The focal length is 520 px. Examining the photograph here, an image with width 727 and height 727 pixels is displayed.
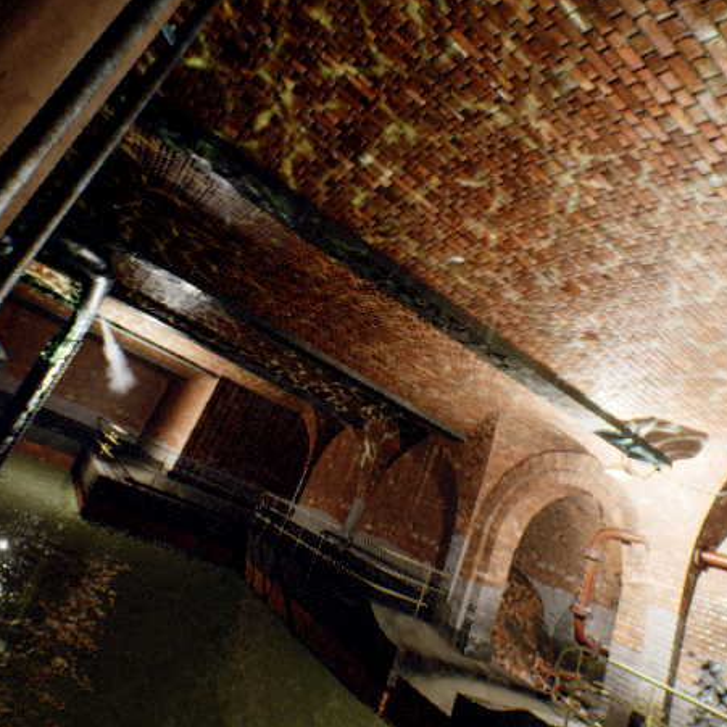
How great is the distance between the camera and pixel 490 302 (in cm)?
619

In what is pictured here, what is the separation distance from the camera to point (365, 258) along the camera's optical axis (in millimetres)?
5894

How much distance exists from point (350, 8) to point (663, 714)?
10189mm

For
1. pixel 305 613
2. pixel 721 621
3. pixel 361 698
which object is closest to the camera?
pixel 721 621

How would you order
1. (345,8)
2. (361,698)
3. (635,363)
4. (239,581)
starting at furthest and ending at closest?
(239,581)
(361,698)
(635,363)
(345,8)

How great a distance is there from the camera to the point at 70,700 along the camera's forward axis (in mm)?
14043

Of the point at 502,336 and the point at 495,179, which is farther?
the point at 502,336

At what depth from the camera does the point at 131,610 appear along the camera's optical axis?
16.1 metres

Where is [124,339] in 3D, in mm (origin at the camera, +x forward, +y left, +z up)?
(22281, 10172, 1138)

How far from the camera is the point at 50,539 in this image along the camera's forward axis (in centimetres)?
1785

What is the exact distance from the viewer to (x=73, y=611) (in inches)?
605

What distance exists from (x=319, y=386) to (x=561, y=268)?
10.8 metres

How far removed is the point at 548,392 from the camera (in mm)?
7567

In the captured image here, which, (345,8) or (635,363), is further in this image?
(635,363)

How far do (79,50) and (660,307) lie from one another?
18.0 ft

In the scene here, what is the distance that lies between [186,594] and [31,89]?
57.7ft

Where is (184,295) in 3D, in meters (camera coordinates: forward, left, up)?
(12.55, 4.34, 1.70)

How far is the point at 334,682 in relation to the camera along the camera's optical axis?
1117 cm

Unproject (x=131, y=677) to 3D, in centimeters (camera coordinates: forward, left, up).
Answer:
(1566, 654, -878)

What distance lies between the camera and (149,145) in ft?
20.4

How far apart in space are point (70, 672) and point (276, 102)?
1625cm

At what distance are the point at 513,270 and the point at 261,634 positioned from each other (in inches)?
496

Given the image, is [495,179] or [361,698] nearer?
[495,179]
